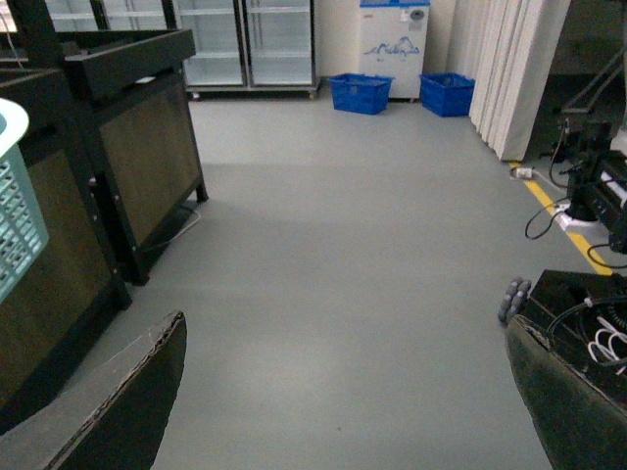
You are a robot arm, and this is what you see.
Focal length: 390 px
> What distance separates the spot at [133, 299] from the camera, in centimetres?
Approximately 119.8 cm.
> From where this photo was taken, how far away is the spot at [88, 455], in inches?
Approximately 2.5 in.
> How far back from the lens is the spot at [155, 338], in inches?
Approximately 3.3 in.
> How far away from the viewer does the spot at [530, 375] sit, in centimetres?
Approximately 8.9 cm.
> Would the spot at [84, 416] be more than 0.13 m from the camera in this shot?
No.
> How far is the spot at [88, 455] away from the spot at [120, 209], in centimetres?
Approximately 114.3 cm.
